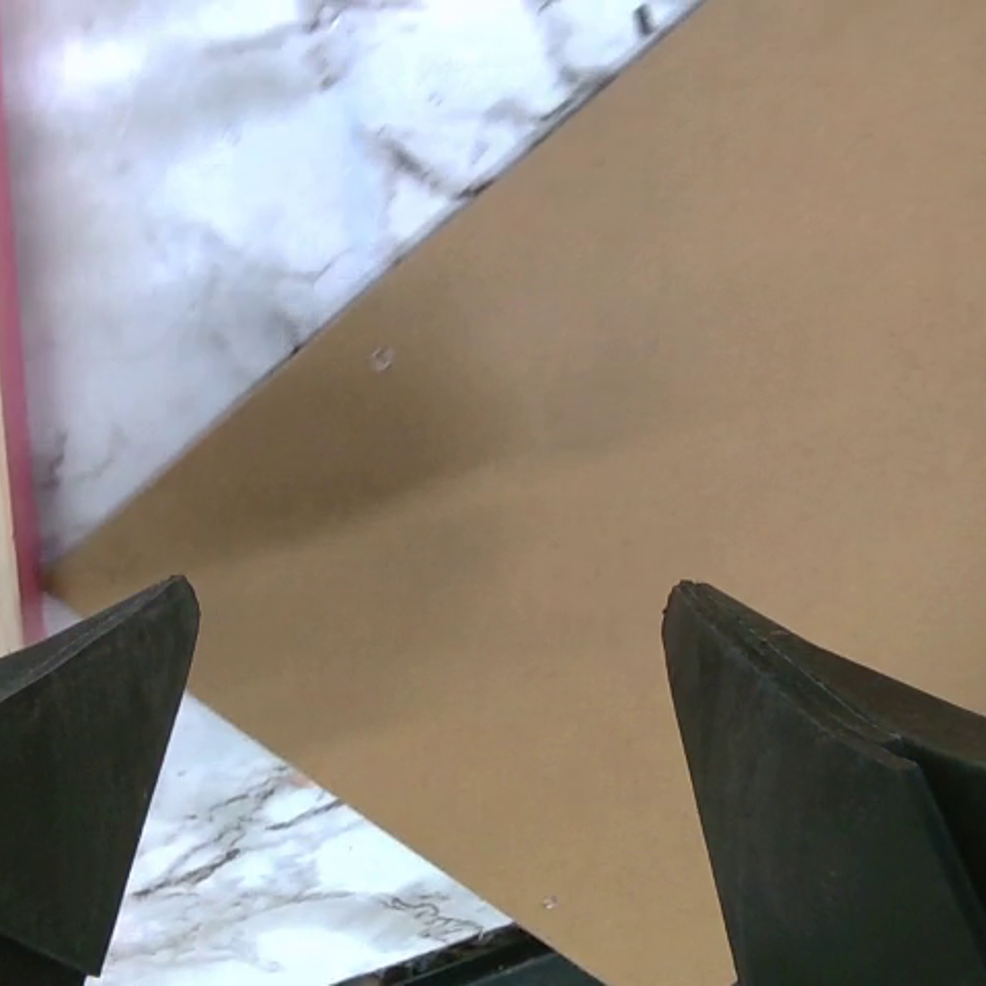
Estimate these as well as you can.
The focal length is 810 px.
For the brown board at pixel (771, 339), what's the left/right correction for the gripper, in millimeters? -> 84 right
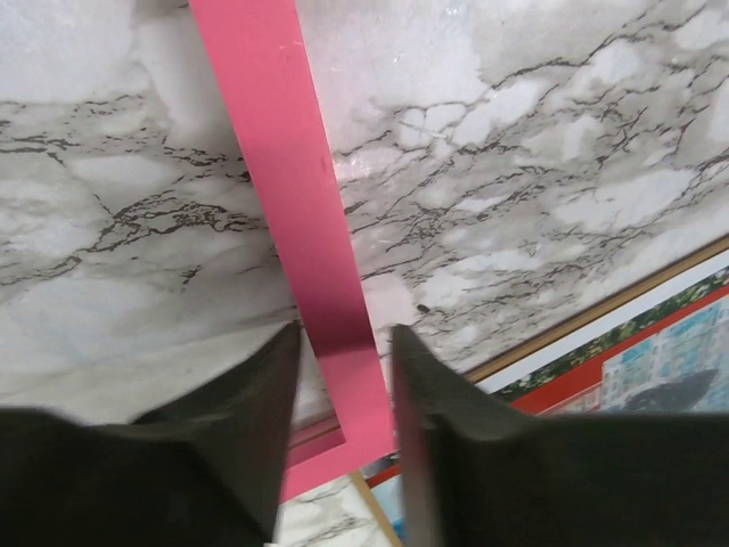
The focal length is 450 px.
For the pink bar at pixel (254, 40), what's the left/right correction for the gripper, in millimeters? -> 18 left
